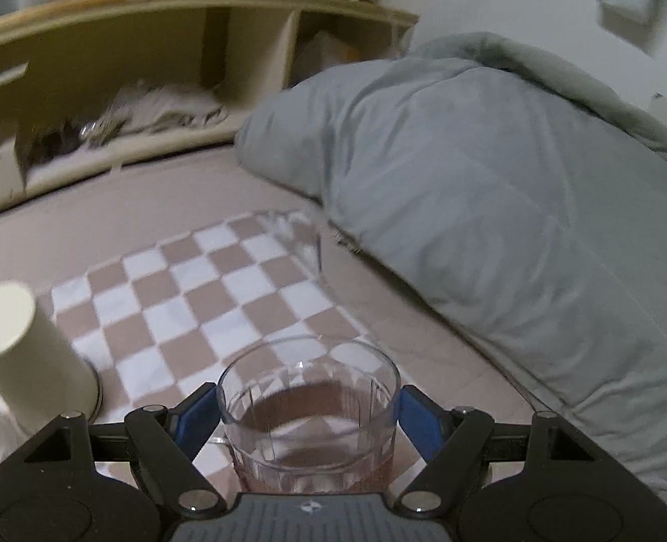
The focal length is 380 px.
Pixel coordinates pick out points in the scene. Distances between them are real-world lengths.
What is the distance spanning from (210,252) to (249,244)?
42 mm

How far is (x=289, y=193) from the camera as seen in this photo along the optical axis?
60.7 centimetres

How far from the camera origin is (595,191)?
1.260ft

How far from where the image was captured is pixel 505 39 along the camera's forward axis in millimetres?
532

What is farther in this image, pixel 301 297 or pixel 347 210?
pixel 347 210

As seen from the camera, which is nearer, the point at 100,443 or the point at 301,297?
the point at 100,443

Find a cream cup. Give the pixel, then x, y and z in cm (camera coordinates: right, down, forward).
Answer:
[27,352], at (-17.2, 4.3, 15.7)

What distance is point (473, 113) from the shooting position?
1.504 feet

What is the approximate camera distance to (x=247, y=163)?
61.9 cm

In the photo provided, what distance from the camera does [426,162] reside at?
0.445 metres

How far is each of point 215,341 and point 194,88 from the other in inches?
24.43

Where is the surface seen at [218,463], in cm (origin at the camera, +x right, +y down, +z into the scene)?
(-7.8, 13.1, 22.5)

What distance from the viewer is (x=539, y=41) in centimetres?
56.9

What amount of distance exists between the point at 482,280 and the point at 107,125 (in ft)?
2.104

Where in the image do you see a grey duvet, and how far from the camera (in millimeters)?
[513,215], 389 millimeters

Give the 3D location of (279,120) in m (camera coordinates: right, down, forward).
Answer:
(-0.082, -0.236, 0.555)

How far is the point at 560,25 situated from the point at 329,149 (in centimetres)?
54.5

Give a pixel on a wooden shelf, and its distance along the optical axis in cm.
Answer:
(158, 59), 68.5 cm

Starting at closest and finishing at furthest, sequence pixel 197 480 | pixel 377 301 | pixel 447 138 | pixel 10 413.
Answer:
pixel 197 480 → pixel 10 413 → pixel 447 138 → pixel 377 301

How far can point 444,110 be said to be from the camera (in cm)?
46.7
